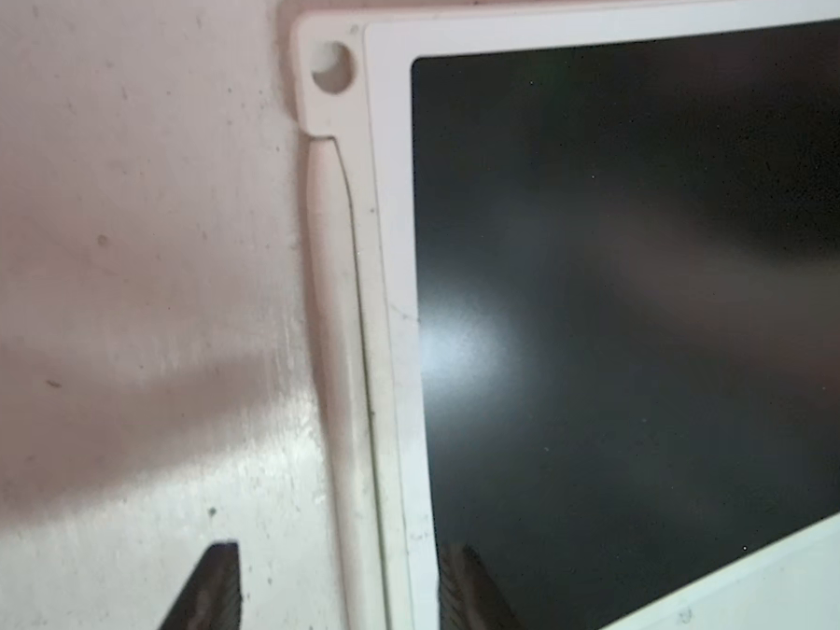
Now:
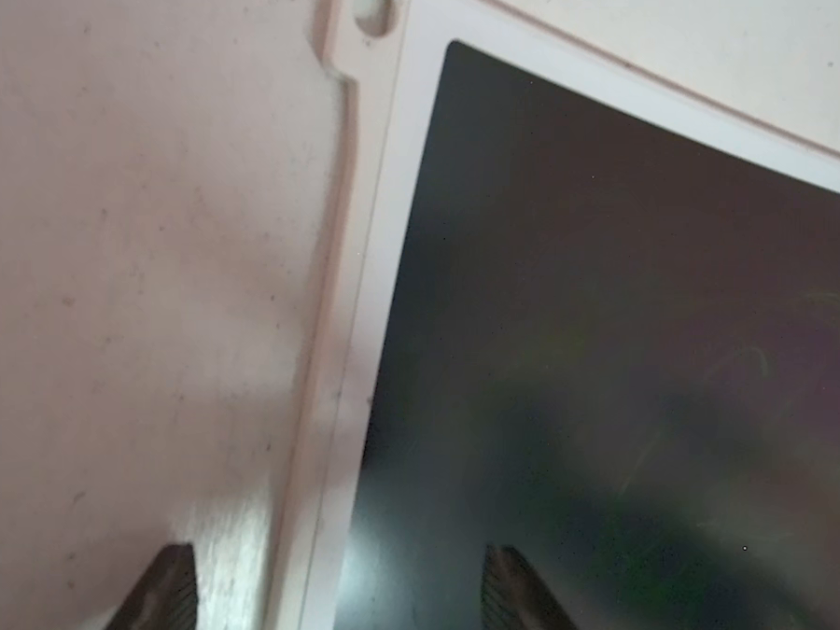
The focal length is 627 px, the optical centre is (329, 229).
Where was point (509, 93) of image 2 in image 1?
moved
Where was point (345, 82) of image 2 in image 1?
moved
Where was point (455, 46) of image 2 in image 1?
moved
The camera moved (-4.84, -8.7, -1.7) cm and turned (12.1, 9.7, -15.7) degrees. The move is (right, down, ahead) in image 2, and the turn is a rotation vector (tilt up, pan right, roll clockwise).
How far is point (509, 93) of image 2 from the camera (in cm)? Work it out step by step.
Match in image 1: it moved, so can't triangulate
Estimated depth ≈ 11.8 cm
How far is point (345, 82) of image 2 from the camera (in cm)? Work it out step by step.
Match in image 1: it moved, so can't triangulate
Estimated depth ≈ 10.4 cm
